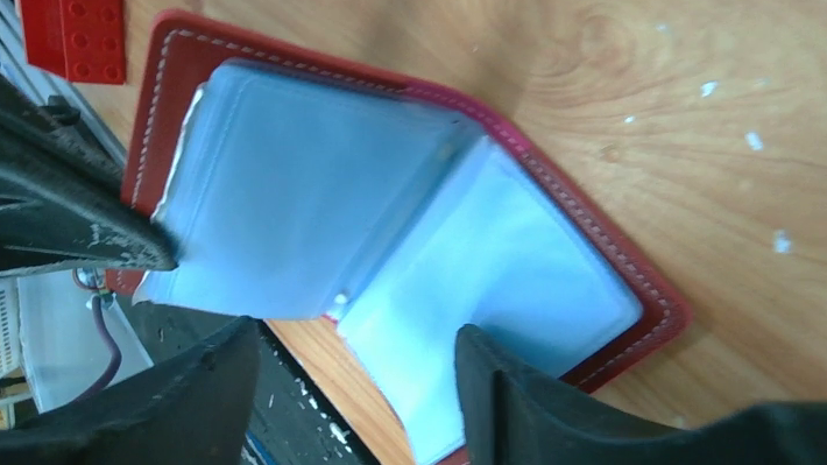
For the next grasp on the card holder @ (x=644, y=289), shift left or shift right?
Right.
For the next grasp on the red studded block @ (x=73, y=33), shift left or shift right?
Left.
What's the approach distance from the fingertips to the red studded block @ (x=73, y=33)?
20.2 centimeters.
